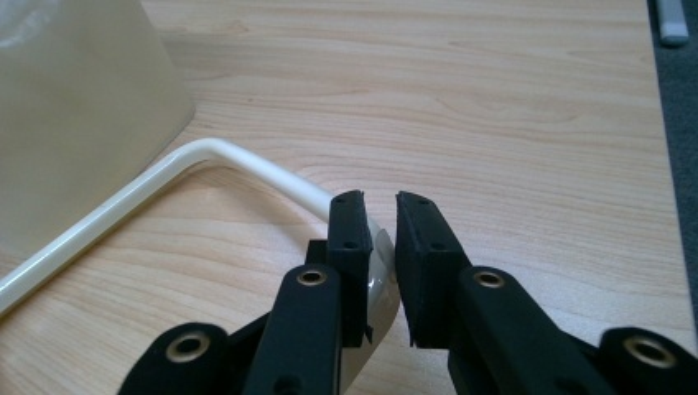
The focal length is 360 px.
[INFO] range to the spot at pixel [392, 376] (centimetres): 13.4
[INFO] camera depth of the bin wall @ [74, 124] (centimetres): 18.1
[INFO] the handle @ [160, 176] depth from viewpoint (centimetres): 20.5
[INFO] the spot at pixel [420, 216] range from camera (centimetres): 8.8
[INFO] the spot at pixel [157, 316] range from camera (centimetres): 16.2
